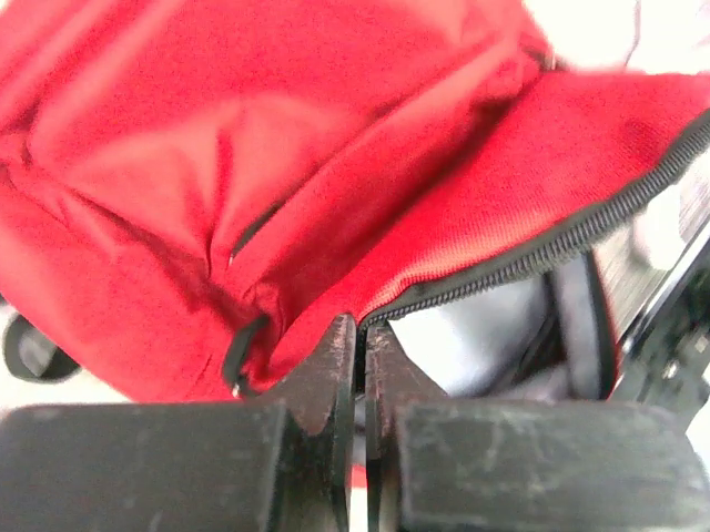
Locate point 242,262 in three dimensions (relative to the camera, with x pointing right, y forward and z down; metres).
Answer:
(-0.068, 0.293, -0.002)

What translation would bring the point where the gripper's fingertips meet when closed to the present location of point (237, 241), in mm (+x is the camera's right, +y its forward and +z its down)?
(-72, 144, -34)

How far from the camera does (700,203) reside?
450 mm

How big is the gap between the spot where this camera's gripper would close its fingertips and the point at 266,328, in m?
0.162

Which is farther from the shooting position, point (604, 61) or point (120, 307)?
point (604, 61)

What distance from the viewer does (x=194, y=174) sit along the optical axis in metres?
0.280

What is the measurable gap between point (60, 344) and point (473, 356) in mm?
260

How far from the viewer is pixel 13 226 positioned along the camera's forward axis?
0.245 metres

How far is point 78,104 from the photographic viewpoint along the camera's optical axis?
9.87 inches

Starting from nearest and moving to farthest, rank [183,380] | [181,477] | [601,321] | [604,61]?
1. [181,477]
2. [183,380]
3. [601,321]
4. [604,61]

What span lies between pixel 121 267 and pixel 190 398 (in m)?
0.086

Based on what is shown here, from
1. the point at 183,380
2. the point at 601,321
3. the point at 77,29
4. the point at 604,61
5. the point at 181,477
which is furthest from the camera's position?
the point at 604,61

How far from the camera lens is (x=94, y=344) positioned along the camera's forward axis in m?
0.265

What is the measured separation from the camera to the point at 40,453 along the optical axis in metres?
0.032

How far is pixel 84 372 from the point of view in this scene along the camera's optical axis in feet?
0.963

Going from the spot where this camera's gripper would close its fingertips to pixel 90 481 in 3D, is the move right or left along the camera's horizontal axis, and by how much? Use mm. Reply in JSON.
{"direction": "left", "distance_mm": 18}

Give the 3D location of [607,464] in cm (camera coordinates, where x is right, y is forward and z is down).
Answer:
(1.7, 3.1, 1.3)

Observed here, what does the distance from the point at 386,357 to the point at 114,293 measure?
0.220 meters

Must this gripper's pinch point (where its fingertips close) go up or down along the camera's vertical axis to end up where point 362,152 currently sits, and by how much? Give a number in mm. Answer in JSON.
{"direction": "up", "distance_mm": 86}

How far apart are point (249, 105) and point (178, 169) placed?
55 mm

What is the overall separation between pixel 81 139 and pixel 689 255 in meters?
0.499

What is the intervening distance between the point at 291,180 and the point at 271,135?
29 mm

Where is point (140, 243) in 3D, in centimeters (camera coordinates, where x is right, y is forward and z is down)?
(-12.2, 27.5, -1.3)

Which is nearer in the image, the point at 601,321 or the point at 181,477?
the point at 181,477

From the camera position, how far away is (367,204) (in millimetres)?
298

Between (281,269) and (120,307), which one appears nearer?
(120,307)

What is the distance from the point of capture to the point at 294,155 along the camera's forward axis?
29.5cm
